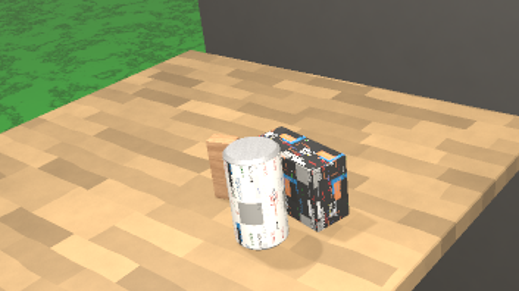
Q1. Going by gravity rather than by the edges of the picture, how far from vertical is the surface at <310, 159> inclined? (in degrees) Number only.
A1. 89

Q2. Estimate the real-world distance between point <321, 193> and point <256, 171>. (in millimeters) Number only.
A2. 97

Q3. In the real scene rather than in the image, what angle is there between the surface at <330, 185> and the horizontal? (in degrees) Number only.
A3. 90

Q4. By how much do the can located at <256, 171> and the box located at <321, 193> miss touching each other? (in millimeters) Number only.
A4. 17

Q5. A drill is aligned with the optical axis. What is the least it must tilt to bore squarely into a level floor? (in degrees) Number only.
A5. 63

